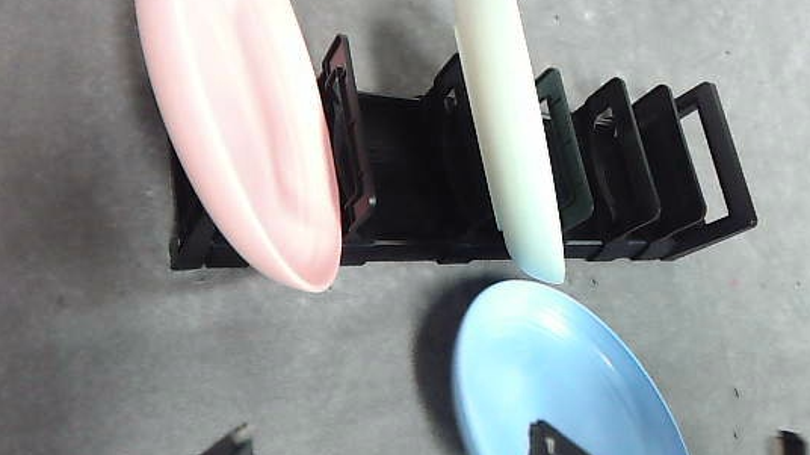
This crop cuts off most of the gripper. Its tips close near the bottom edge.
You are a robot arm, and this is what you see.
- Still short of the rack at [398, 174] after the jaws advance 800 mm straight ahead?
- No.
